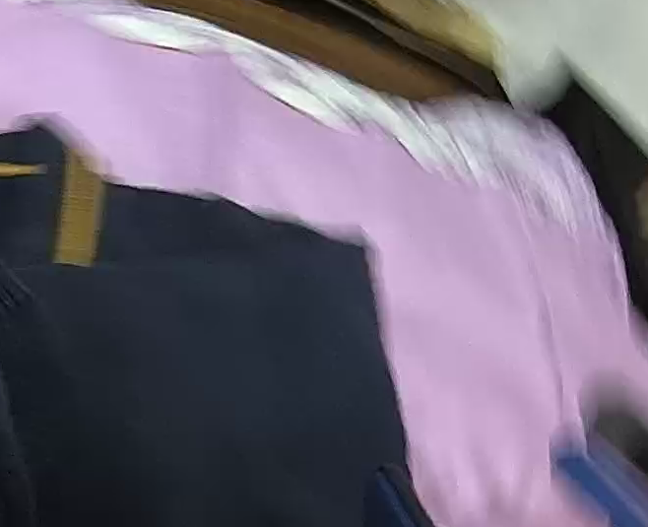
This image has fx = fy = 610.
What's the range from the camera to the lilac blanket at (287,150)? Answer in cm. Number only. 31.9
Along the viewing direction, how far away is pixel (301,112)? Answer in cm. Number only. 35.3
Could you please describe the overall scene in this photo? A dark piece of fabric lies on top of a larger spread of lighter cloth, with a shiny, pale, crinkled area along the upper edge. Blue parts, probably belonging to the gripper, show at the bottom of the view. The picture is rather blurry, and the background at the top is hard to make out.
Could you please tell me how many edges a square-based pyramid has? Eight edges
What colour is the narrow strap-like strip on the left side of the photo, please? Yellowish brown
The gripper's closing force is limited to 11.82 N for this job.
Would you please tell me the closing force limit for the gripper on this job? The gripper's closing force is limited to 11.82 N.
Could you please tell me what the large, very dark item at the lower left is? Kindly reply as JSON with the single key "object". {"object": "dark fabric item, possibly a garment or bag"}
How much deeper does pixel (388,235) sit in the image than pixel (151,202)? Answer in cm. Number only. 10.2
